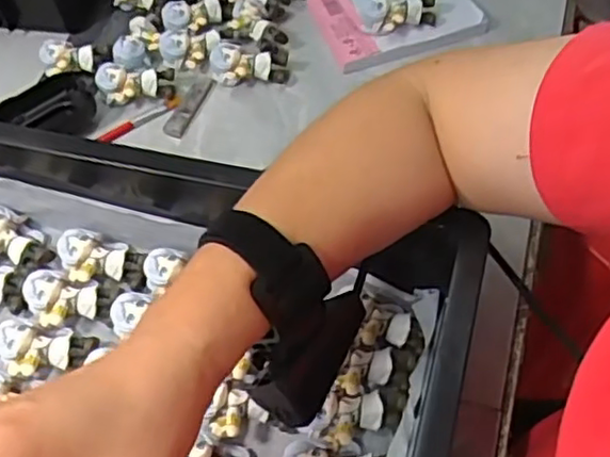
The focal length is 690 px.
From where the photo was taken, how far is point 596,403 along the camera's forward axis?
0.835 feet

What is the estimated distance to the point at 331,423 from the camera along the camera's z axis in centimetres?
38.7

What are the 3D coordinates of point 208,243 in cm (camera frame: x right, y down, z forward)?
(-4.4, 0.7, 31.8)

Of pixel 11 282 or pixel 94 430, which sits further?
pixel 11 282

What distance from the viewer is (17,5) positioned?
0.573m

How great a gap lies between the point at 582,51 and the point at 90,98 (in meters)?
0.375

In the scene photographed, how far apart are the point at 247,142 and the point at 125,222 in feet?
0.404

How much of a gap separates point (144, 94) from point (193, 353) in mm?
325

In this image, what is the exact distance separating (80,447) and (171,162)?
0.717 feet

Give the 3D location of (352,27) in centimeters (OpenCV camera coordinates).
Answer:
(3.7, -15.7, 54.4)

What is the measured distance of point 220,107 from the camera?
54.3 cm

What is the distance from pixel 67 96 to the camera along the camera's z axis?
1.790 feet

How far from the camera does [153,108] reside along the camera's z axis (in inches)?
21.63

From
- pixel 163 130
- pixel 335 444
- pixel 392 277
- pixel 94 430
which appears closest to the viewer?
pixel 94 430

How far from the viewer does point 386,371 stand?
0.400 m

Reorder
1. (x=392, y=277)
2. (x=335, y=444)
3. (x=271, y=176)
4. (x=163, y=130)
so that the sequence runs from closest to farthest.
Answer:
(x=271, y=176), (x=335, y=444), (x=392, y=277), (x=163, y=130)

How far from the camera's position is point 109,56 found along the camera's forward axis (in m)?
0.556

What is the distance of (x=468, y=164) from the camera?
0.349 m

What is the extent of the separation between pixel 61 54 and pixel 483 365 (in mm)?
396

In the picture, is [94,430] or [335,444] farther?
[335,444]

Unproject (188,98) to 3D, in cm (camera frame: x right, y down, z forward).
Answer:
(-9.1, -10.1, 54.4)

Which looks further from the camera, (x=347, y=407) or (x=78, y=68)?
(x=78, y=68)

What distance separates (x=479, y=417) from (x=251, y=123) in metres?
0.275
